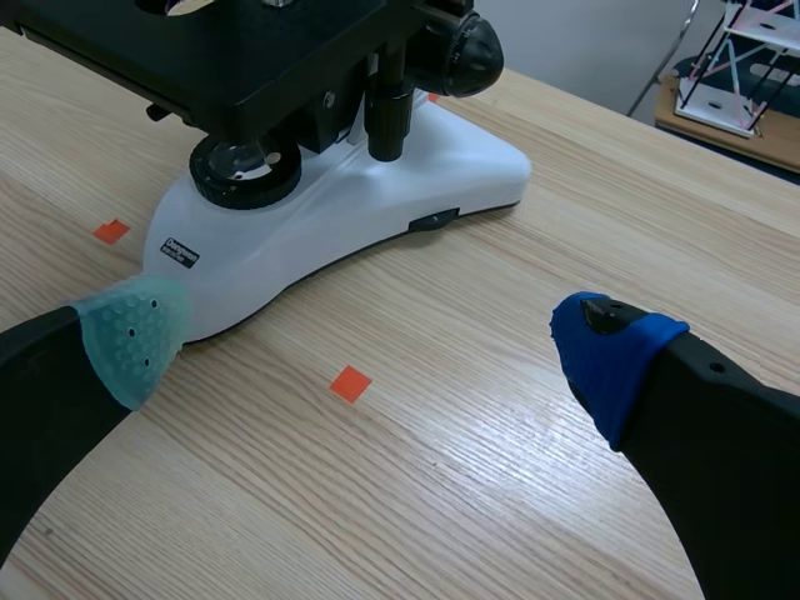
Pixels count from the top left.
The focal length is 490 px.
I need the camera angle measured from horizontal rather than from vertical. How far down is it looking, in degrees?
57

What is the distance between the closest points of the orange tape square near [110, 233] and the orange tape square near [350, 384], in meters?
0.196

